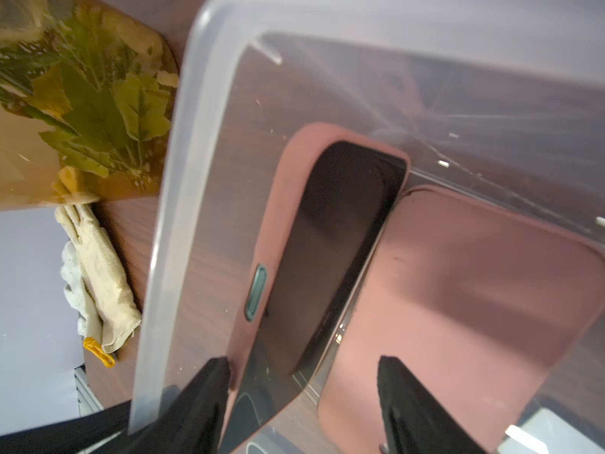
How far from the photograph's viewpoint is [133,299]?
0.30 m

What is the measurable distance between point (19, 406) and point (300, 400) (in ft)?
2.11

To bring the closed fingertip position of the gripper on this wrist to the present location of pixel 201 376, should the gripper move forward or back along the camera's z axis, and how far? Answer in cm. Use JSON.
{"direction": "back", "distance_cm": 1.9}

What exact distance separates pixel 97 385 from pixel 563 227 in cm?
61.1

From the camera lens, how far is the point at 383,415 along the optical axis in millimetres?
91

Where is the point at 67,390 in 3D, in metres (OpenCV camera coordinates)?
(-0.502, 0.323, 0.509)

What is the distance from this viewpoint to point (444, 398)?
12.1 cm

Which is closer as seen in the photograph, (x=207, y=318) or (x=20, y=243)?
(x=207, y=318)

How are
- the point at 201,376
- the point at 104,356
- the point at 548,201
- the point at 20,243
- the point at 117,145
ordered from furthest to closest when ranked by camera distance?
the point at 20,243
the point at 104,356
the point at 117,145
the point at 548,201
the point at 201,376

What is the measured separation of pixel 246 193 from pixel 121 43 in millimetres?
140

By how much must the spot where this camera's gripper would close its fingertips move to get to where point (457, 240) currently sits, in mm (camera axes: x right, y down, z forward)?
(69, -46, 15)

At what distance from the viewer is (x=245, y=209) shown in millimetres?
183

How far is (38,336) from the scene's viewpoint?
45.4 cm

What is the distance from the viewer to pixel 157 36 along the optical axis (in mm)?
201

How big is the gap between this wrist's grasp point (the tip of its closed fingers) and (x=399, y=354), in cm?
6.1

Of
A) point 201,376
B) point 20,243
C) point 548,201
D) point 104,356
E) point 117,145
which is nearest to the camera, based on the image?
point 201,376

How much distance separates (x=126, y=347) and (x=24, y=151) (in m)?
0.27

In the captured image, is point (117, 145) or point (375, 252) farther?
point (117, 145)

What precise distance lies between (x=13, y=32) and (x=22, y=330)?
0.54 m

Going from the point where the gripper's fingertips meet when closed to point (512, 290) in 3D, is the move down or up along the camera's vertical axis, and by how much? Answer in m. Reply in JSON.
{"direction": "up", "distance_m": 0.028}

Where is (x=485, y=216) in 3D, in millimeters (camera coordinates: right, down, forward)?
(72, -4, 105)

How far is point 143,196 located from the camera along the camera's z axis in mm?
246

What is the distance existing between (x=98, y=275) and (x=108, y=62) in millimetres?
246

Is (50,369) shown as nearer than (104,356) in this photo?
No

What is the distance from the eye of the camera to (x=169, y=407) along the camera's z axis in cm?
7.1

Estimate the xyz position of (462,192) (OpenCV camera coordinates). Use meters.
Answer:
(0.071, -0.015, 0.118)

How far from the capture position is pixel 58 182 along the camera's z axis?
187 mm
